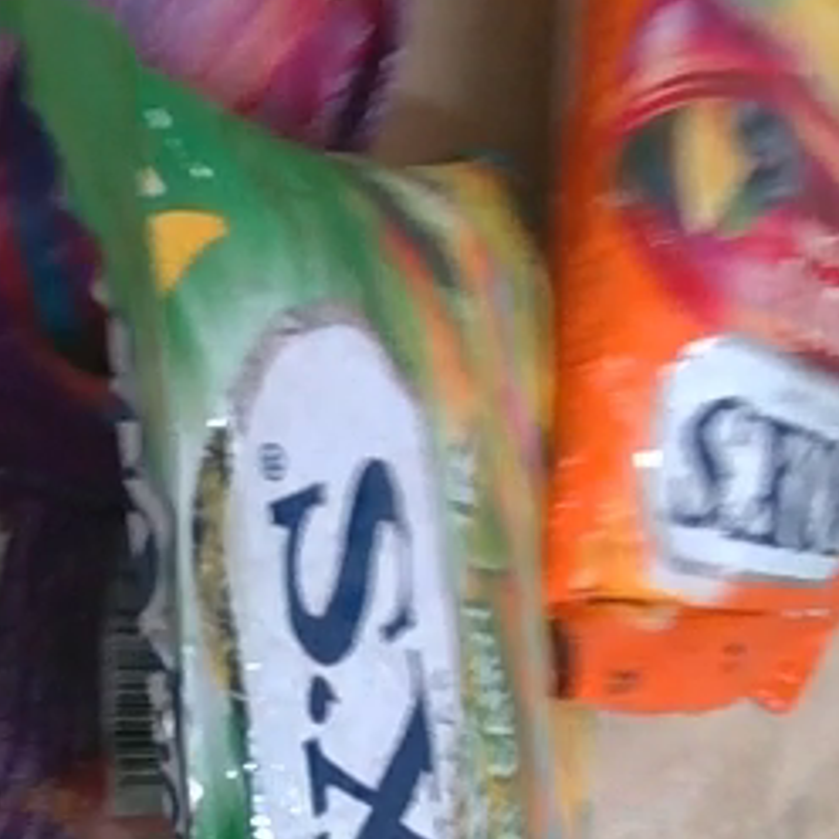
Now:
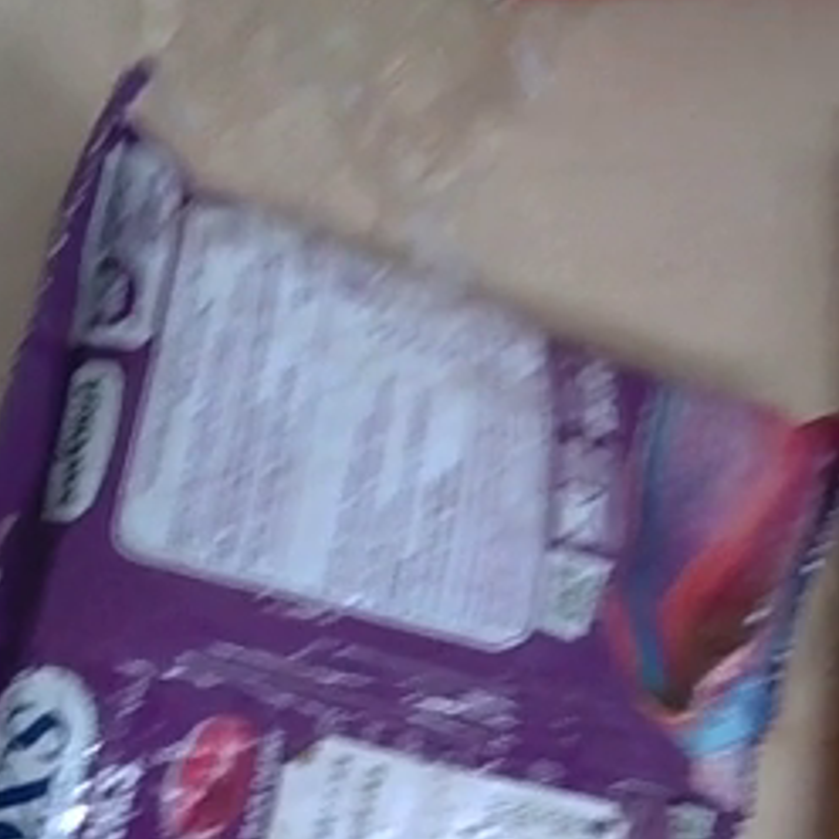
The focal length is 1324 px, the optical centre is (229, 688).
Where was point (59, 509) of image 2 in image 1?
out of view
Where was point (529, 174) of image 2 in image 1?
out of view
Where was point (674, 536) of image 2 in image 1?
hidden
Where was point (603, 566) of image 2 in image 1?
out of view
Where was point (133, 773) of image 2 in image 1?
out of view
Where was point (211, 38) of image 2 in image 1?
out of view
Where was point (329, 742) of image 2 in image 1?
out of view
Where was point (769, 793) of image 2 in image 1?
hidden
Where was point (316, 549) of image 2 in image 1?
out of view
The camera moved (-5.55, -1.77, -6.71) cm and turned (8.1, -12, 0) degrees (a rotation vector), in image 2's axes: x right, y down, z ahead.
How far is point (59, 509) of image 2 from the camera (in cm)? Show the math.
Same point in image 1: out of view, so can't triangulate
Estimated depth ~ 17.7 cm
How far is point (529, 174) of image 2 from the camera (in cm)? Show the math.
Same point in image 1: out of view, so can't triangulate
Estimated depth ~ 23.5 cm
